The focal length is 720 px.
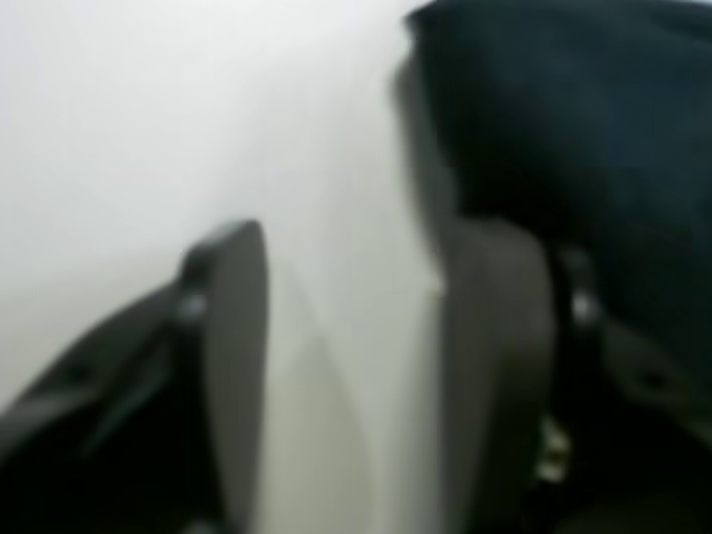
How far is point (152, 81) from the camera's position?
11.3 centimetres

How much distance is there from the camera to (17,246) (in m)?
0.105

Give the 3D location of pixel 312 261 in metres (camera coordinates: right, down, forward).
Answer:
(-0.007, -0.001, 0.116)

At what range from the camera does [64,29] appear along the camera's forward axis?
4.37 inches

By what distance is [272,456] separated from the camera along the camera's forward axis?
0.111 m

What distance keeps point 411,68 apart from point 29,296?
2.73 inches

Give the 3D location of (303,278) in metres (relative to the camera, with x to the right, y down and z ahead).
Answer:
(-0.008, 0.002, 0.115)

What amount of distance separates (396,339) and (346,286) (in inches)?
0.47

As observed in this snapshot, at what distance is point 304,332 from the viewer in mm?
114

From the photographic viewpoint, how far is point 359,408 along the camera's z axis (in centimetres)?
11.5

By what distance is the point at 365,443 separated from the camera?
115mm

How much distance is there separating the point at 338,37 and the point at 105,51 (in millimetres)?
36

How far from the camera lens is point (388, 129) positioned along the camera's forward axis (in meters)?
0.120

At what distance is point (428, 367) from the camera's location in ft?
0.385

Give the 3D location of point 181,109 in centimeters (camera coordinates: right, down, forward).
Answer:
(-2.7, -2.4, 11.3)
